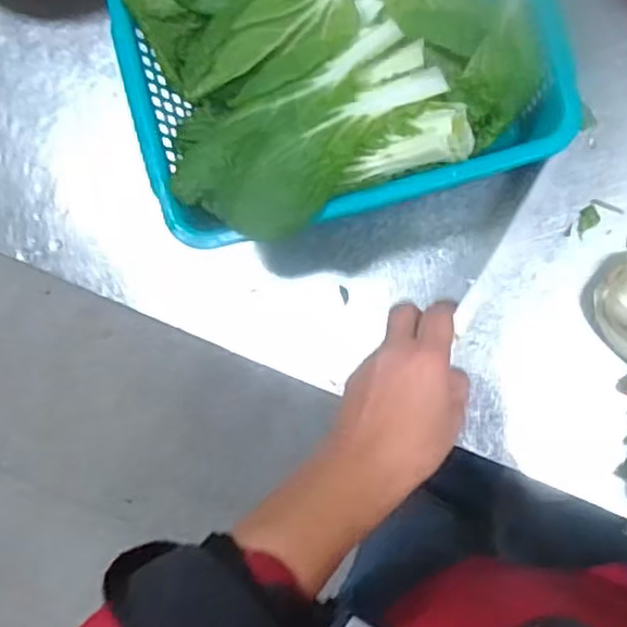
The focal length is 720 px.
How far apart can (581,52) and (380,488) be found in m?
0.377

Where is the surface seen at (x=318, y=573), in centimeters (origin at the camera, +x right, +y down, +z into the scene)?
(0.7, 14.3, 39.9)

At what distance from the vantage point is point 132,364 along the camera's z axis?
1502 millimetres

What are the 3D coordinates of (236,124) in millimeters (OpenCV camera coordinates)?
(-46, -128, 514)

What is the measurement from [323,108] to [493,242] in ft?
0.553

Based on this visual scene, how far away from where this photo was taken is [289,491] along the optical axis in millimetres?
422

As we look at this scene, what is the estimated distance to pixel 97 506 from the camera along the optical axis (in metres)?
1.579

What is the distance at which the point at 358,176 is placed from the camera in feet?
1.610

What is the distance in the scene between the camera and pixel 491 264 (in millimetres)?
550

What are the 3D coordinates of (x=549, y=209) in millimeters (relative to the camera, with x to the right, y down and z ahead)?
(189, -82, 545)

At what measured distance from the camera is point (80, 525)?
157.8 cm

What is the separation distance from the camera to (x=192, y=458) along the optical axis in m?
1.592

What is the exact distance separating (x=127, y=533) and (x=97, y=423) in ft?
0.807

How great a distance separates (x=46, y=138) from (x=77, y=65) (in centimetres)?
6.7

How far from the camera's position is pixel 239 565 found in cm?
38.6

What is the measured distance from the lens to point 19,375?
59.71 inches

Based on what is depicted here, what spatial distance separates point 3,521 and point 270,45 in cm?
132.0
